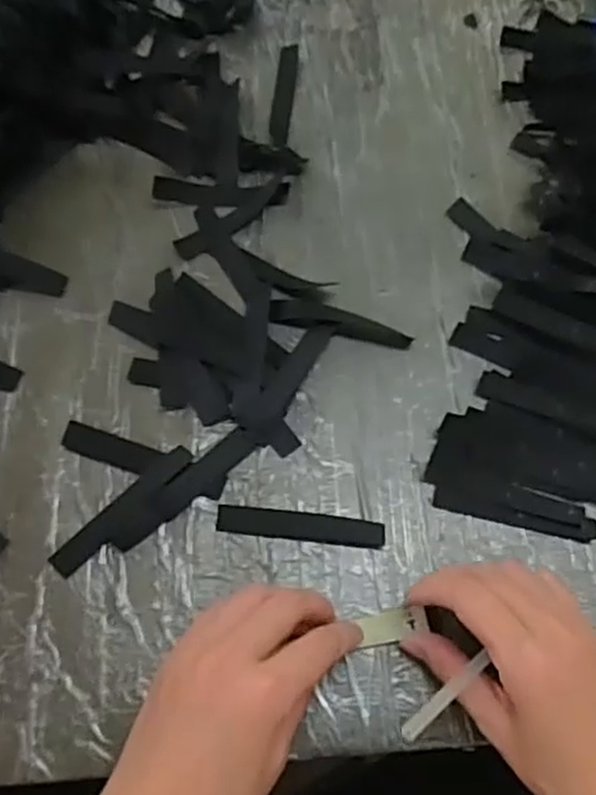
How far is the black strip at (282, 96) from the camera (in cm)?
52.4
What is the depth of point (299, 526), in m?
0.40
